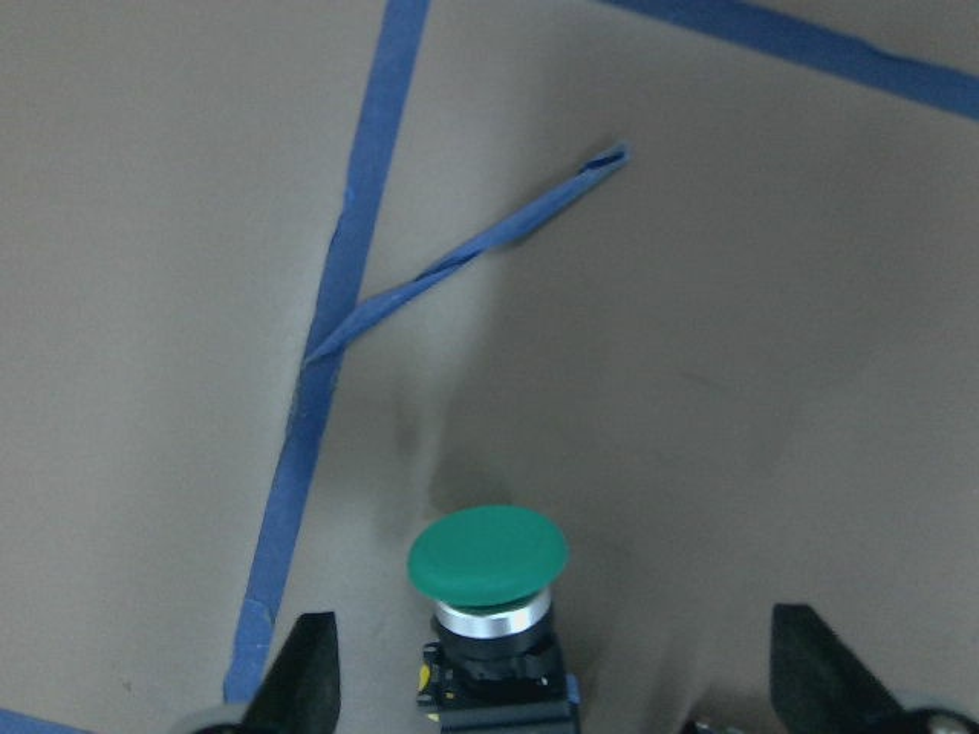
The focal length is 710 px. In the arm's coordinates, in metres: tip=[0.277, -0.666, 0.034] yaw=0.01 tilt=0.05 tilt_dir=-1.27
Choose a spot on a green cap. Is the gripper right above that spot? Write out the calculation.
Green cap: at (494, 554)
Spot straight below the gripper: (546, 610)
Error right in the image: about -0.012 m
Error up in the image: about 0.013 m
Image right, in the arm's axes = (cos(yaw), sin(yaw)) = (cos(0.01), sin(0.01)) = (1.000, 0.010)
Image up, in the arm's axes = (-sin(yaw), cos(yaw)) = (-0.010, 1.000)
Move = error right * image right + error up * image up = -0.012 * (1.000, 0.010) + 0.013 * (-0.010, 1.000) = (-0.012, 0.013) m
Goal = tip + move = (0.277, -0.666) + (-0.012, 0.013) = (0.265, -0.653) m
Distance to move = sqrt((-0.012)^2 + 0.013^2) = 0.018 m
Lined up (within 0.02 m)? 0.018 < 0.02, so yes
